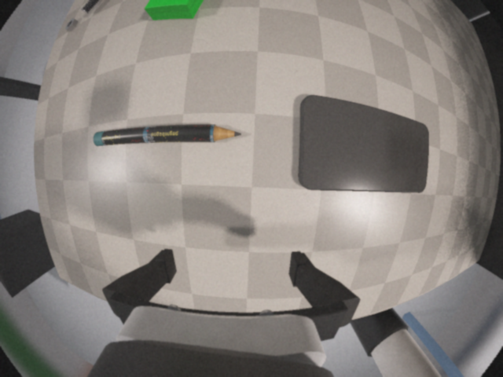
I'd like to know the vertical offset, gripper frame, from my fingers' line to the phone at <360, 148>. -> Up: 0.077 m.
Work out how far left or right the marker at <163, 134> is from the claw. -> Left: 0.051 m.
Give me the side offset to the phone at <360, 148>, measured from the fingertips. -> Right: 0.103 m.
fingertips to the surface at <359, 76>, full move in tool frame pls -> Right: 0.113 m, up: 0.146 m, forward: 0.040 m.
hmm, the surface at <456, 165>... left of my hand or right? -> Right.
